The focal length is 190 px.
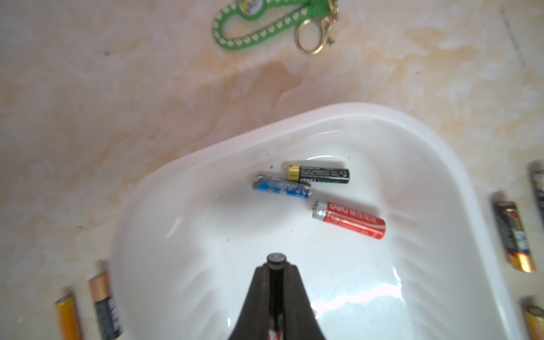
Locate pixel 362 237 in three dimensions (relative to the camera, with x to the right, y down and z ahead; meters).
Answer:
(0.066, 0.048, 0.143)

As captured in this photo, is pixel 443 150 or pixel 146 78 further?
pixel 146 78

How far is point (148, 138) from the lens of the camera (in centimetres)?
15.7

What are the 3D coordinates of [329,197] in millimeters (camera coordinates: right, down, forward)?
(42, 21, 144)

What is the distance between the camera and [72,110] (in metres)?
0.162

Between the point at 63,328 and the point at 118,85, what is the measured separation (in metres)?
0.195

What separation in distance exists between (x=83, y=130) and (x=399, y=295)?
0.927 feet

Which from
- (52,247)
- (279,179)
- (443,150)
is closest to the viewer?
(443,150)

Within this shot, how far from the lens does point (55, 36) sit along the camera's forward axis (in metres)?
0.163

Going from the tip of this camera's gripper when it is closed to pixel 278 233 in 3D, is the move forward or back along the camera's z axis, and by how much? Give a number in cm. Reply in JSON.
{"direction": "forward", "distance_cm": 5.3}

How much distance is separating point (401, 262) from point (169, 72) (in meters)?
0.227

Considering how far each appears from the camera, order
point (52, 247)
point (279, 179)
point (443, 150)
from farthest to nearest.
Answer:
point (52, 247)
point (279, 179)
point (443, 150)

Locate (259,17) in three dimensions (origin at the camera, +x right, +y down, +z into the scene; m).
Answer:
(-0.011, -0.108, 0.146)

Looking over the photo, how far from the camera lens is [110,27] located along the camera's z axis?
15.9 centimetres

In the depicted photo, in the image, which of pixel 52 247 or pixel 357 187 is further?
pixel 52 247

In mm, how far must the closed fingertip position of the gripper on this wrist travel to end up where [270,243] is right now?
54

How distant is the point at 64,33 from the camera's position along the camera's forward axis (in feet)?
0.531

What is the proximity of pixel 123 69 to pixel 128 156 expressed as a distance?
0.068 meters

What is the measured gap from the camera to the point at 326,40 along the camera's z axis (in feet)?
0.471

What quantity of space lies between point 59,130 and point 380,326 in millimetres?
301

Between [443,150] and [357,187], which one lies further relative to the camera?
[357,187]

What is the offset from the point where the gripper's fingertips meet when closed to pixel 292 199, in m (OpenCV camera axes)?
(0.014, -0.028, 0.051)

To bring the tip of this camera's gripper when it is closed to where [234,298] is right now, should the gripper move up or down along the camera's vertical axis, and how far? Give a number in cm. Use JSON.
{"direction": "down", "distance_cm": 4.7}

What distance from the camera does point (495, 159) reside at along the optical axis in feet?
0.449

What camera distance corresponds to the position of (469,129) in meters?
0.138

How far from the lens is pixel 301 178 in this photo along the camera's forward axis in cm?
13.8
